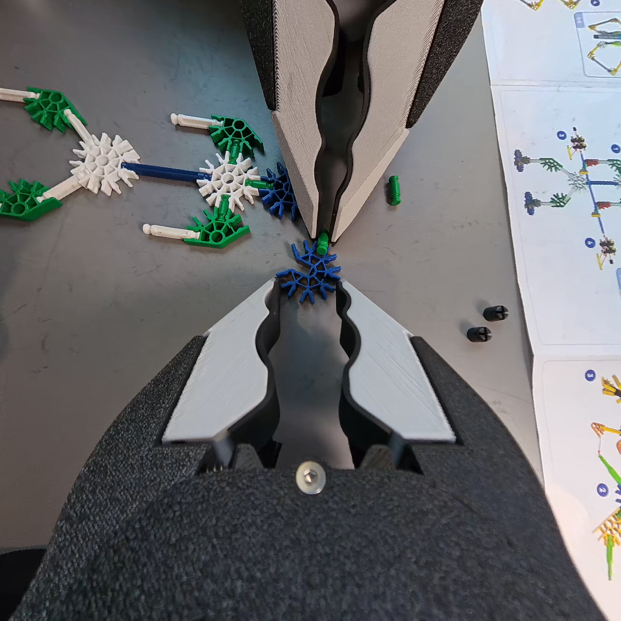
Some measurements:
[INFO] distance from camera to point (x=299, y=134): 12 cm
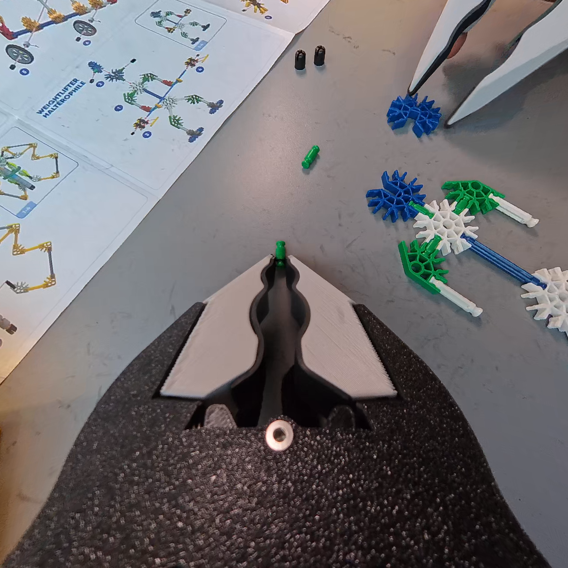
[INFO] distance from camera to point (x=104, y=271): 15 cm
